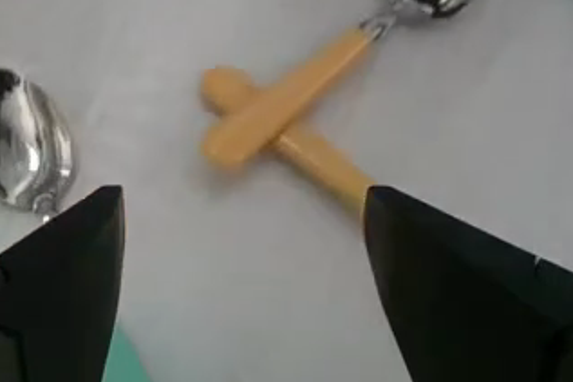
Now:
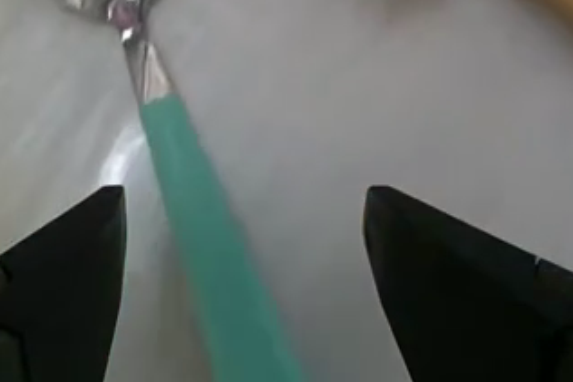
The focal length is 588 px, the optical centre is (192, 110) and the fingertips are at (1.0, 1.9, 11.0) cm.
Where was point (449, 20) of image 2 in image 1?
[249, 197]
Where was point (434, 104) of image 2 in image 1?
[243, 253]
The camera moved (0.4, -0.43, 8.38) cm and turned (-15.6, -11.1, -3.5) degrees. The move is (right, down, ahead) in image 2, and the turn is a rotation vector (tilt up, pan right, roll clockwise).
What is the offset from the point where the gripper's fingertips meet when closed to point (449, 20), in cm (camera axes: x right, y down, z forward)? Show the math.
In image 1: (249, 197)
Lens distortion: small
With the camera's turn undone = (249, 197) rotated by (15.6, 11.1, 3.5) degrees = (367, 43)
Shift in x = 367 - 449 = -82 px
Pixels from centre = 367 - 192 = 175 px
Depth = (focal length * move right - pixels from centre * move ahead) / shift = (588 * 0.4 - 175 * 8.38) / (-82) = (235.2 - 1466.5) / (-82) = -1231.3 / (-82) = 15.0 cm
Right of the camera = (x - centre x) * depth / focal length = (449 - 192) * 15.0 / 588 = 6.6 cm
Down from the camera = (y - centre y) * depth / focal length = (20 - 110) * 15.0 / 588 = -2.3 cm
From the fingertips = (right, down, depth) - fingertips = (6.6, -2.3, 15.0) - (1.0, 1.9, 11.0) = (5.6, -4.2, 4.0) cm
Between the fingers? no
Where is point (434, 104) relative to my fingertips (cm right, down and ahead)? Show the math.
In image 1: (243, 253)
Lens distortion: small
With the camera's turn undone = (243, 253) rotated by (15.6, 11.1, 3.5) degrees = (354, 98)
Shift in x = 354 - 434 = -80 px
Pixels from centre = 354 - 192 = 162 px
Depth = (focal length * move right - pixels from centre * move ahead) / shift = (588 * 0.4 - 162 * 8.38) / (-80) = (235.2 - 1357.56) / (-80) = -1122.36 / (-80) = 14.0 cm
Right of the camera = (x - centre x) * depth / focal length = (434 - 192) * 14.0 / 588 = 5.8 cm
Down from the camera = (y - centre y) * depth / focal length = (104 - 110) * 14.0 / 588 = -0.1 cm
From the fingertips = (right, down, depth) - fingertips = (5.8, -0.1, 14.0) - (1.0, 1.9, 11.0) = (4.8, -2.0, 3.0) cm
Between the fingers? no
